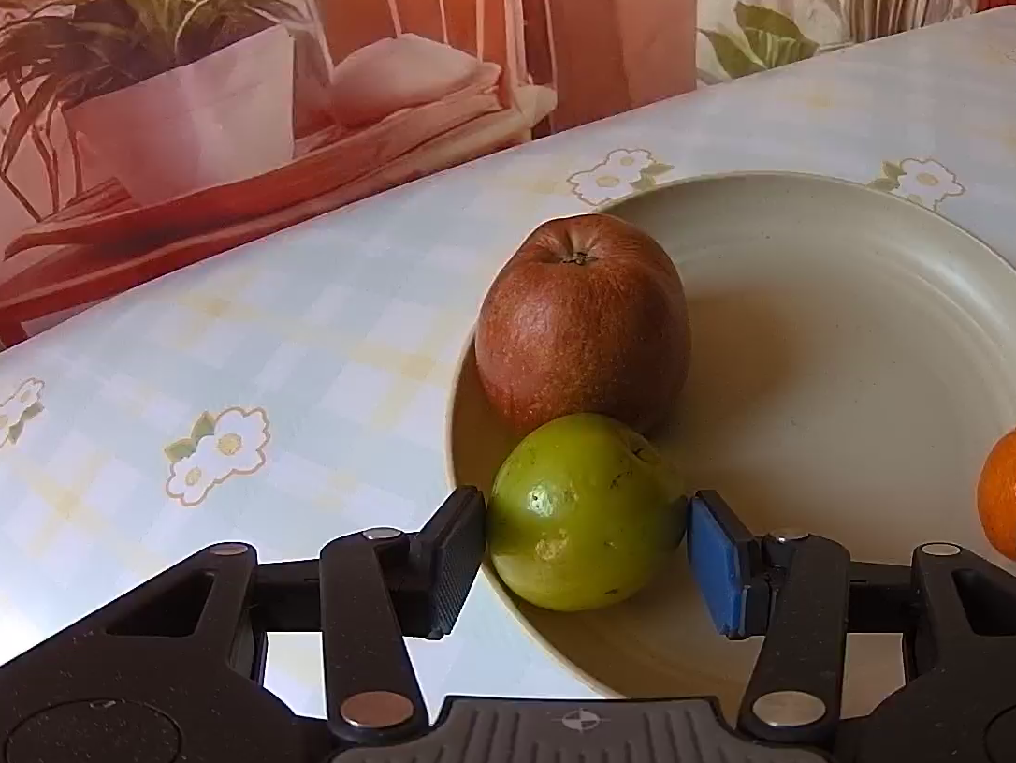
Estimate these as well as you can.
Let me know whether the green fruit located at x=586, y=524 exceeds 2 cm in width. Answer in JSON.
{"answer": true}
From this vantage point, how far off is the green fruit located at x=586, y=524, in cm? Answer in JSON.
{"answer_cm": 14.1}
